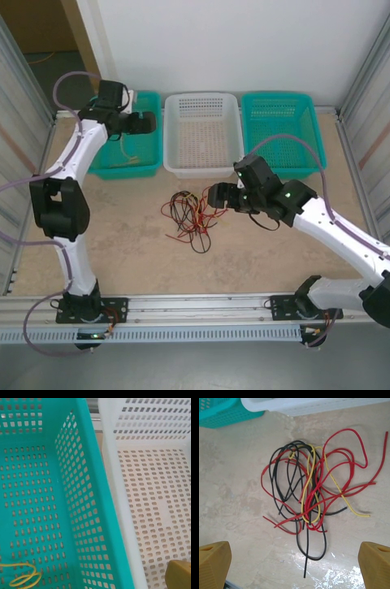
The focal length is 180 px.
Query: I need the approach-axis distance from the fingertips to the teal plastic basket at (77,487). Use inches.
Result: 6.3
